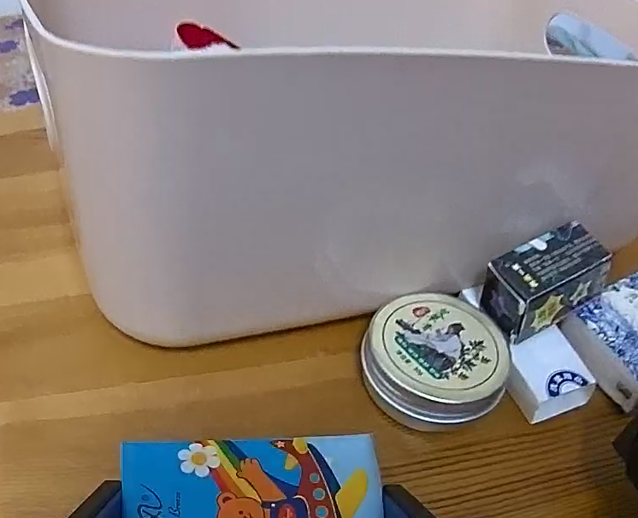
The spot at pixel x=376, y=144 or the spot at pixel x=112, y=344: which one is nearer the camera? the spot at pixel x=376, y=144
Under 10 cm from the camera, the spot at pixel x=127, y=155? nope
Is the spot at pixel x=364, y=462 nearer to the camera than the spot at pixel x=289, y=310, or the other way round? the spot at pixel x=364, y=462
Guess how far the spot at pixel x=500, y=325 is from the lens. 23.0 cm
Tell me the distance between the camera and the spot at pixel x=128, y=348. 22.0 cm
